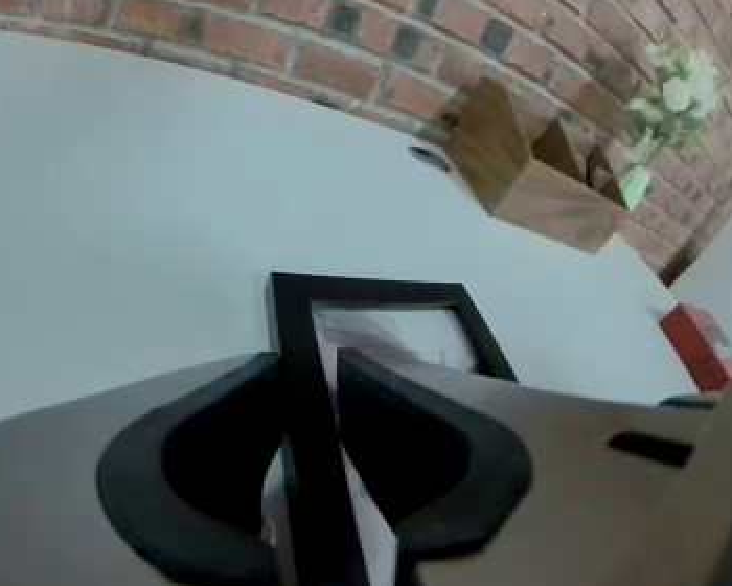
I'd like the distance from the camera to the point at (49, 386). Estimated at 7.5cm.
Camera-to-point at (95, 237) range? It's 11.1cm away.
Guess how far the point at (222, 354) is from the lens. Somewhere near 11.5cm.
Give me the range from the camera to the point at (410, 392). Roughly 8.6cm.
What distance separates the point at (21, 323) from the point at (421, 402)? Best guess: 13.6cm.
